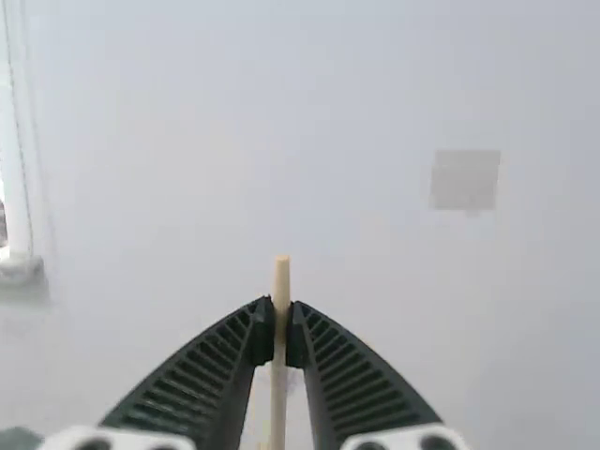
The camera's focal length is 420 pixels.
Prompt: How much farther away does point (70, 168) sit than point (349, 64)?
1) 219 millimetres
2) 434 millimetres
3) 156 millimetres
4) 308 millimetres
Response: 3

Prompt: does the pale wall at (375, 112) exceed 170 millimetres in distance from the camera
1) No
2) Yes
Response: 2

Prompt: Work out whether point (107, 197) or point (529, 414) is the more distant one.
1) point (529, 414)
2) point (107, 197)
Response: 2

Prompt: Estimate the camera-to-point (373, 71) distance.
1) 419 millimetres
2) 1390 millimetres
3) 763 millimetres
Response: 1

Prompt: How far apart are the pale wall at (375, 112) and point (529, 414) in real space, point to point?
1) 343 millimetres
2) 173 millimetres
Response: 1

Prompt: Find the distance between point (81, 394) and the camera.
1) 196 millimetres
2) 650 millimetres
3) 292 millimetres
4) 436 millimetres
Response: 2

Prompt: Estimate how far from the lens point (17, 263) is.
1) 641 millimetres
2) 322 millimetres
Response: 1

